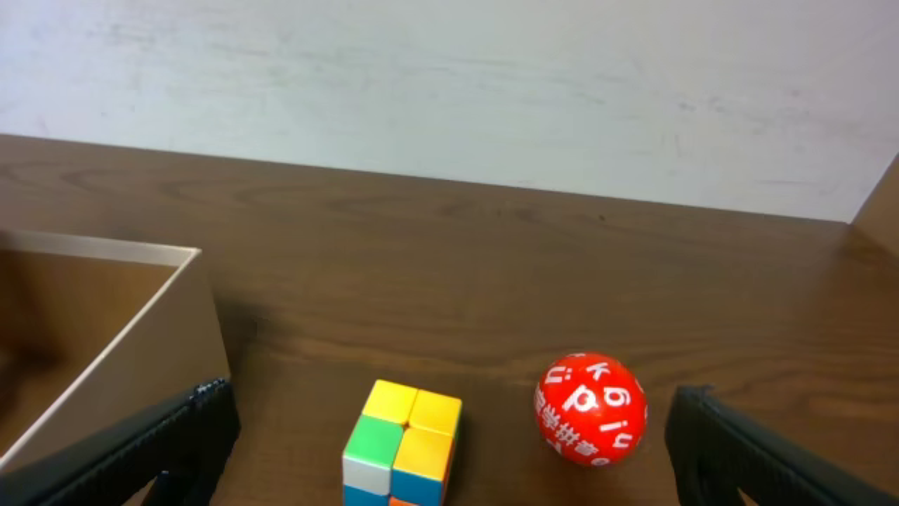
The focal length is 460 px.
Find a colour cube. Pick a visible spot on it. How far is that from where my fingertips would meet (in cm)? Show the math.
Where the fingertips would meet: pixel (444, 418), depth ≈ 9.5 cm
Colour cube: pixel (401, 447), depth ≈ 21.6 cm
Ahead = object depth - fingertip depth = 21.6 - 9.5 = 12.1 cm
Right of the fingertips ≈ -2.1 cm
Down from the fingertips ≈ 5.9 cm
Total distance = √(ahead² + right² + down²) = √(12.1² + (-2.1)² + 5.9²) = 13.6 cm
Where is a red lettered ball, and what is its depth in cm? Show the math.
Pixel: (592, 408)
Edge pixels: (535, 409), (646, 409)
Size in pixels = 646 - 535 = 111 px
True size ≈ 5.9 cm
Distance from the camera = focal length × true size / size in pixels = 460 × 5.9 / 111 = 24.5 cm
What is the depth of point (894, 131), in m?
0.556
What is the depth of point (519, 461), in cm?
27.2
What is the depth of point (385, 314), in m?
0.373
